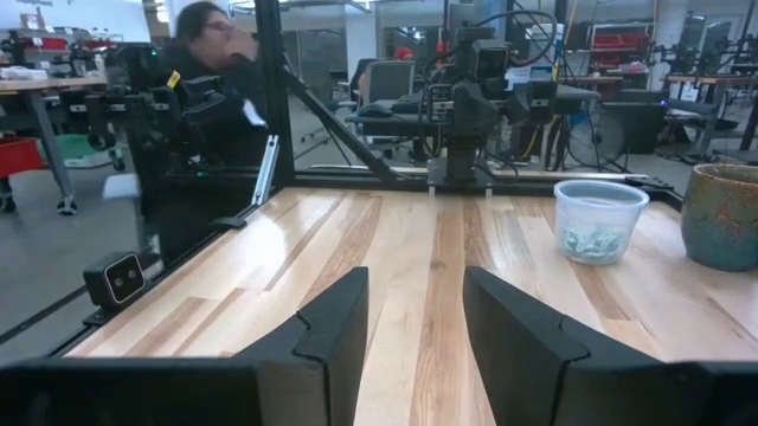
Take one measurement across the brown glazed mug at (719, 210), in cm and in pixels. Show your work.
Physical size ~ 13.7 cm
Endpoints: (719, 163), (719, 269)
Size in the image = 269 - 163 = 106 px
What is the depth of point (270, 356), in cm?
5.8
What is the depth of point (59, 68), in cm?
341.0
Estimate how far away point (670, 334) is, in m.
0.365
